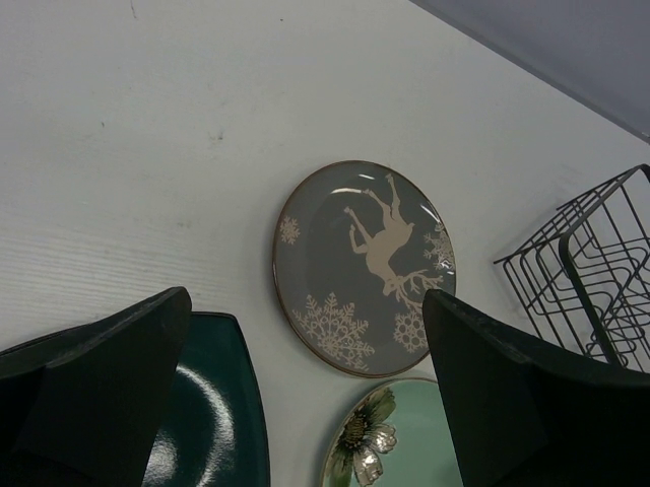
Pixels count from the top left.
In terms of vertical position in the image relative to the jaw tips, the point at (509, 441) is further down.
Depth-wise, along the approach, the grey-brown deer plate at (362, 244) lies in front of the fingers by 17.9 centimeters.
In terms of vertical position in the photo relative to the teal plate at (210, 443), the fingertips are further up.
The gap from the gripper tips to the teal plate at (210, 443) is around 20.4 centimeters.
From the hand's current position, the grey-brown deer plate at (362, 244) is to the right.
